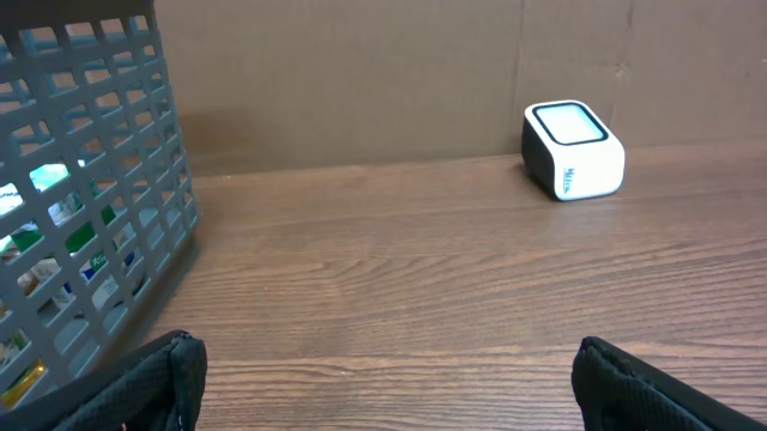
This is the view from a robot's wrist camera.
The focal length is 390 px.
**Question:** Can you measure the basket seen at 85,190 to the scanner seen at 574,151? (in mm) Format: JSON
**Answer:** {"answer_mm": 466}

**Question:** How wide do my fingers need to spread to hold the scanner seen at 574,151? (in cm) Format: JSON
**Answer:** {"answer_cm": 11.6}

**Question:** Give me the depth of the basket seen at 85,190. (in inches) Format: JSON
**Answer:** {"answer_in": 9.7}

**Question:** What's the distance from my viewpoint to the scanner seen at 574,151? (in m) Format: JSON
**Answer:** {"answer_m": 0.453}

